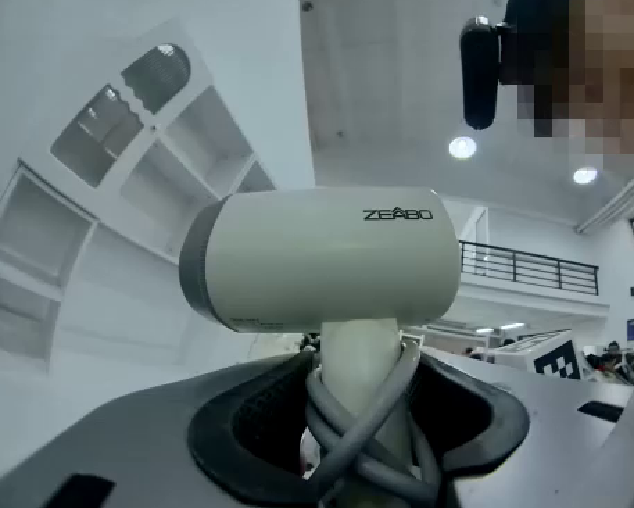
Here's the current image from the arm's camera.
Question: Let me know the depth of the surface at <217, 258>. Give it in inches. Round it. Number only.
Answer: 3

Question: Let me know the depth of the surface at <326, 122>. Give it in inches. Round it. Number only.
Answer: 176

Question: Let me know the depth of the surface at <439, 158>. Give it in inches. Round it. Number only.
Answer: 162

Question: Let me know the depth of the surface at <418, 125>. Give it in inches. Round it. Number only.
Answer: 145

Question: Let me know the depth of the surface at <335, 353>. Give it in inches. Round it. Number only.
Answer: 3

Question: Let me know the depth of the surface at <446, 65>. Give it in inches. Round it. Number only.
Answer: 95

